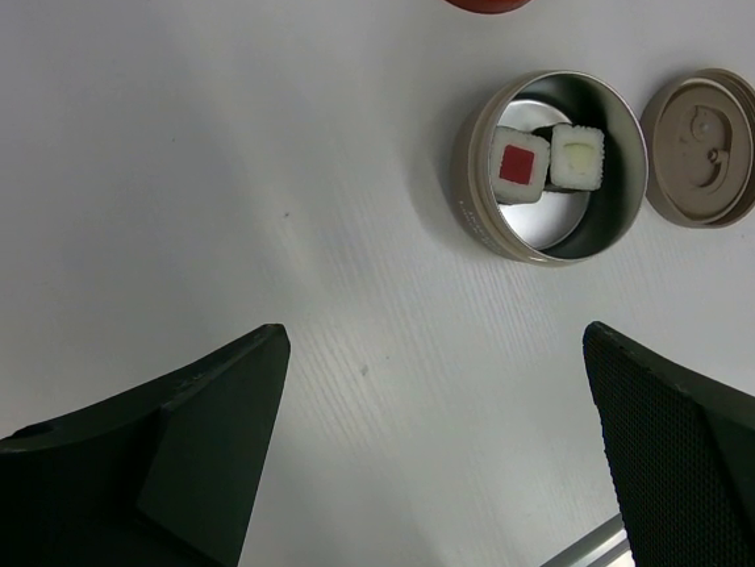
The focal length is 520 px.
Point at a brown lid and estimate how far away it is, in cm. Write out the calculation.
Location: (705, 124)
Edges: (702, 71), (713, 226)
Size in pixels = √((713 - 702)² + (226 - 71)²) = 155 px
True size ≈ 11.5 cm
Distance = focal length · true size / size in pixels = 520 · 11.5 / 155 = 38.6 cm
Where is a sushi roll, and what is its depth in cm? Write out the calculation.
Location: (518, 151)
Edges: (519, 132), (519, 203)
Size in pixels = 203 - 132 = 71 px
True size ≈ 4.2 cm
Distance = focal length · true size / size in pixels = 520 · 4.2 / 71 = 30.8 cm
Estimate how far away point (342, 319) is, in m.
0.309
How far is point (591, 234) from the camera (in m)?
0.335
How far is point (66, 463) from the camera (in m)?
0.062
